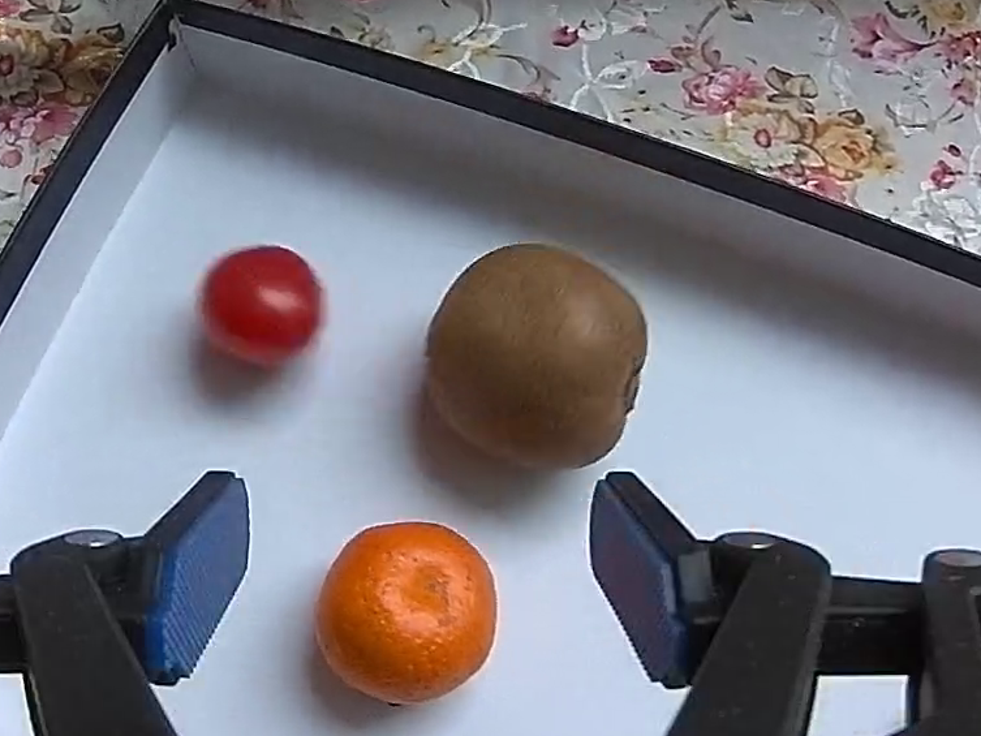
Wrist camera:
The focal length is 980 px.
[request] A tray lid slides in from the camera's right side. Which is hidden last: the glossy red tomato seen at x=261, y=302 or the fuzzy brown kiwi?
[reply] the glossy red tomato
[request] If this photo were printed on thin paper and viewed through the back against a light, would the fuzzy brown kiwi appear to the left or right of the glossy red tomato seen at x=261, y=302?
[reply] left
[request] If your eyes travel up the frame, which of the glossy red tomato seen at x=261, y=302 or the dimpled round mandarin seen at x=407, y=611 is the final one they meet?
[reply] the glossy red tomato
